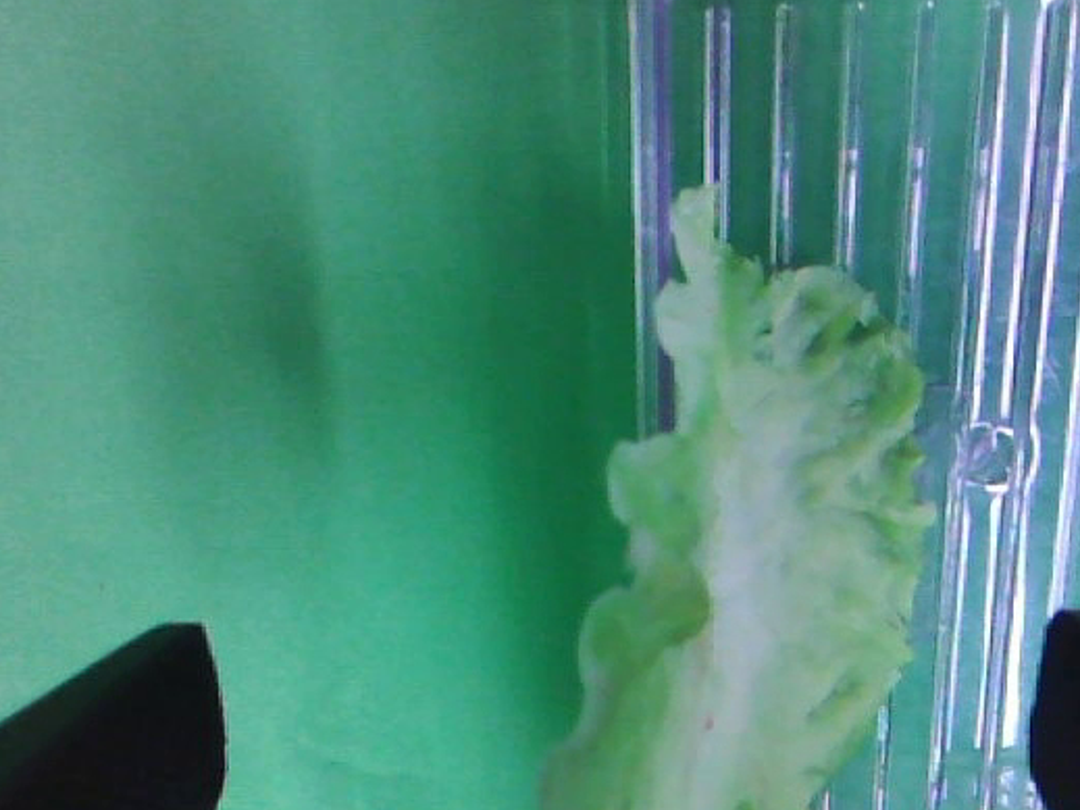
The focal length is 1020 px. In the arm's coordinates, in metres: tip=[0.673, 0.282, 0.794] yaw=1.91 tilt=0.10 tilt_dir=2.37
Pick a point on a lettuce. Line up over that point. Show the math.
Lettuce: pixel (748, 654)
Where the gripper would land: (625, 691)
Offset right in the image ≈ 0.025 m
Offset up in the image ≈ -0.020 m (measured in the arm's xy plane; from this camera angle, the point appears above the landing spot)
Image right, in the arm's axes = (cos(yaw), sin(yaw)) = (cos(1.91), sin(1.91)) = (-0.333, 0.943)
Image up, in the arm's axes = (-sin(yaw), cos(yaw)) = (-0.943, -0.333)
Move = offset right × image right + offset up × image up = 0.025 × (-0.333, 0.943) + (-0.020) × (-0.943, -0.333) = (0.011, 0.030) m
Target = tip + move = (0.673, 0.282) + (0.011, 0.030) = (0.684, 0.312) m
Length of the move = √(0.011² + 0.030²) = 0.032 m
Lined up before the move (within 0.02 m)? 0.032 ≥ 0.02, so no
